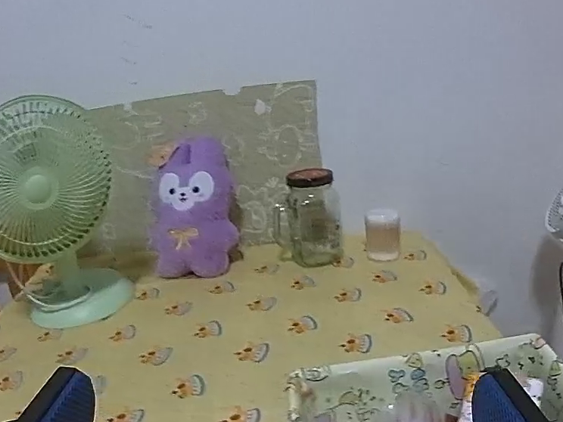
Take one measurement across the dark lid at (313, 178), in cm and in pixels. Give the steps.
Real size ~ 6.9 cm
Endpoints: (286, 178), (333, 178)
Size in the image = 333 - 286 = 47 px
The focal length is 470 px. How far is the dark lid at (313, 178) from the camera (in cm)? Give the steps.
Distance = focal length * real size / size in the image = 470 * 6.9 / 47 = 69.0 cm
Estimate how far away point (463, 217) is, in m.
0.825
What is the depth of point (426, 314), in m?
0.547
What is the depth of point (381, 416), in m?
0.297
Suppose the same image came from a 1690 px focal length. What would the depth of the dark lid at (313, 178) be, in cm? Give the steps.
Distance = focal length * real size / size in the image = 1690 * 6.9 / 47 = 248.1 cm
